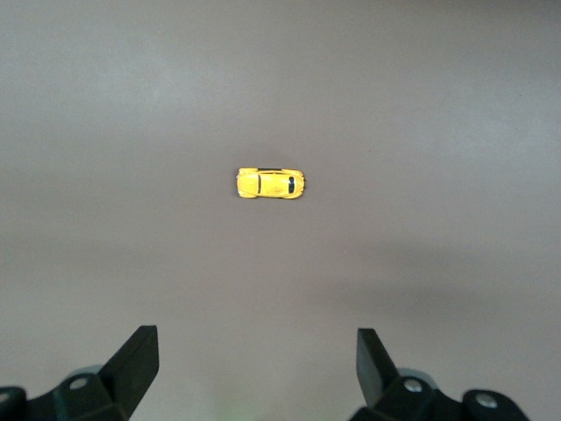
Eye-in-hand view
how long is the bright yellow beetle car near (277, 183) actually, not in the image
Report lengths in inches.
Around 4.2in, longest side.
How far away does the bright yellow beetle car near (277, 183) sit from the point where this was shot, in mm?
The camera is 522mm from the bright yellow beetle car near (277, 183).
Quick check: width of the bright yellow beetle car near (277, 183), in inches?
Roughly 1.8in.
